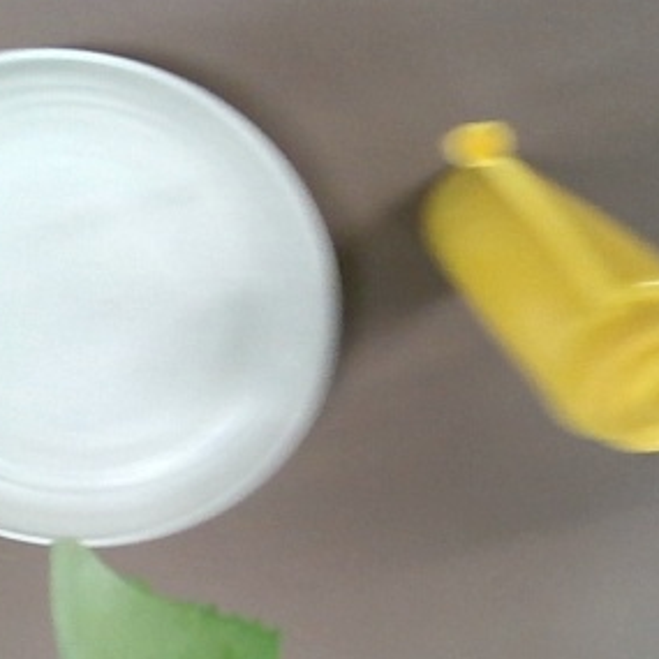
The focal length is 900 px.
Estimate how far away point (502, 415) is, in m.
0.39
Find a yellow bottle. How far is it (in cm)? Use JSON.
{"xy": [632, 347], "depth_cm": 21.5}
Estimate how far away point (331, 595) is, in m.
0.44
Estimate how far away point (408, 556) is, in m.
0.43
